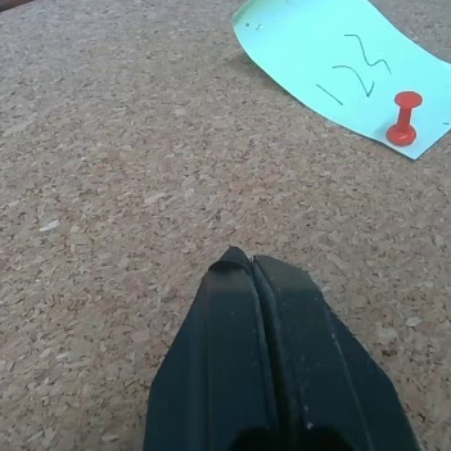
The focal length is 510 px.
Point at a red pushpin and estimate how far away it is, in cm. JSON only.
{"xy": [401, 121], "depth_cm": 13.4}
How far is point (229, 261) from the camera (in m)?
0.095
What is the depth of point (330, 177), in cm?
13.0
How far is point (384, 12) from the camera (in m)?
0.193
